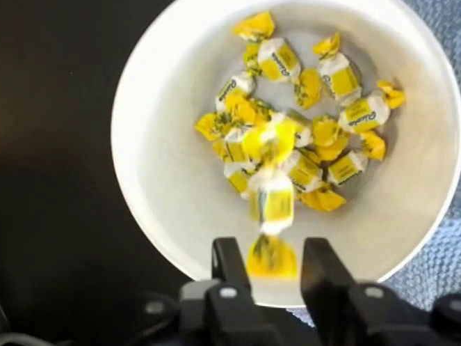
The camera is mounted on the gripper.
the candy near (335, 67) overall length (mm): 34
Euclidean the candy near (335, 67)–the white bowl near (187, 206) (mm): 107
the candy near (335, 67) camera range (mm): 257
